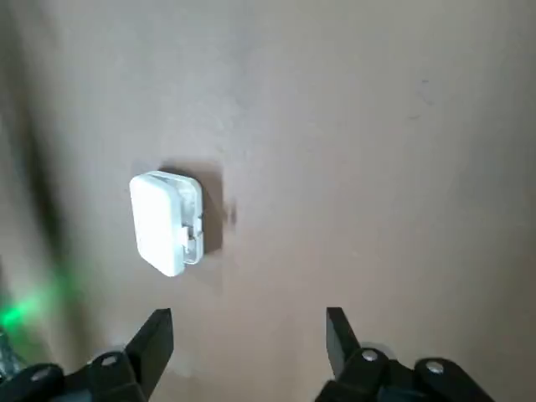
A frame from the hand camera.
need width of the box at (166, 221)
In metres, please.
0.077 metres

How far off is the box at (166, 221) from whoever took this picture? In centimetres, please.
34.6 centimetres

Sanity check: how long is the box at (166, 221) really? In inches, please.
4.7 inches

